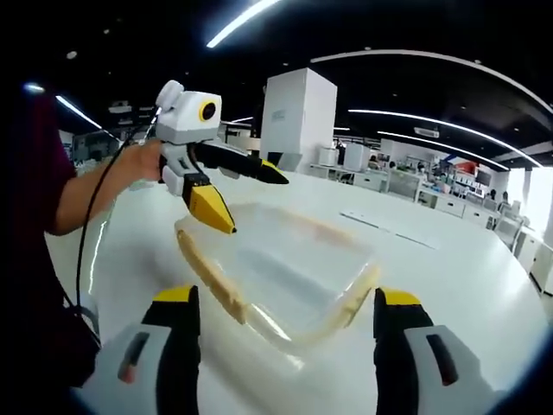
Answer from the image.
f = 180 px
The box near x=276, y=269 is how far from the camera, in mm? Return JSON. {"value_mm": 258}
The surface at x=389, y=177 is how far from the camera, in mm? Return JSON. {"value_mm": 2086}
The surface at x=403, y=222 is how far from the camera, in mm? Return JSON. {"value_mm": 510}
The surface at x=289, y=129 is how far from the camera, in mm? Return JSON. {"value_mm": 3082}
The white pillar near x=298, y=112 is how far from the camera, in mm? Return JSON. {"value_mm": 2910}
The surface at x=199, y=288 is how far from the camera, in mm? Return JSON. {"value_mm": 196}
